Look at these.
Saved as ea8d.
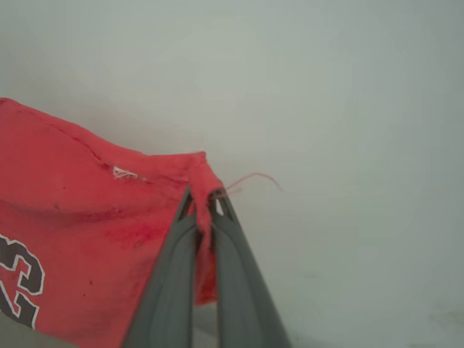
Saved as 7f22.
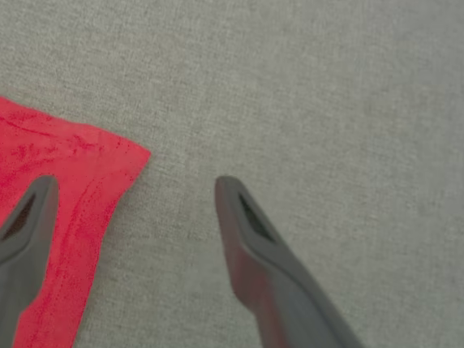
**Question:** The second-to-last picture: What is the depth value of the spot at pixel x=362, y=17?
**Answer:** The spot at pixel x=362, y=17 sits 8.2 in from the camera.

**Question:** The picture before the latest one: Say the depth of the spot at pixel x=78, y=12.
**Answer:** Along the camera's viewing axis, the spot at pixel x=78, y=12 is 9.7 in out.

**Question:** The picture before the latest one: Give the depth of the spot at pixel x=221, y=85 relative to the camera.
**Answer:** From the lens, the spot at pixel x=221, y=85 is about 10.1 in away.

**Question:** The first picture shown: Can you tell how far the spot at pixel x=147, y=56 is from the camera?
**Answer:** Seen from the camera, the spot at pixel x=147, y=56 lies at a depth of 10.1 in.

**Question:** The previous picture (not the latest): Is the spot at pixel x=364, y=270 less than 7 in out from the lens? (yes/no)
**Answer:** no

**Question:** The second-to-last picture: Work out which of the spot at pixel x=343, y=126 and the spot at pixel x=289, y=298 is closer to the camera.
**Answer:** Of the spot at pixel x=343, y=126 and the spot at pixel x=289, y=298, the one in front from the camera's view is the spot at pixel x=343, y=126.

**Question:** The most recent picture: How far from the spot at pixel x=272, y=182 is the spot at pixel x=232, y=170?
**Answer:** The estimated distance from the spot at pixel x=272, y=182 to the spot at pixel x=232, y=170 is 0.9 in.

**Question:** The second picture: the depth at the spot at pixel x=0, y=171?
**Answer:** Seen from the camera, the spot at pixel x=0, y=171 lies at a depth of 6.8 in.

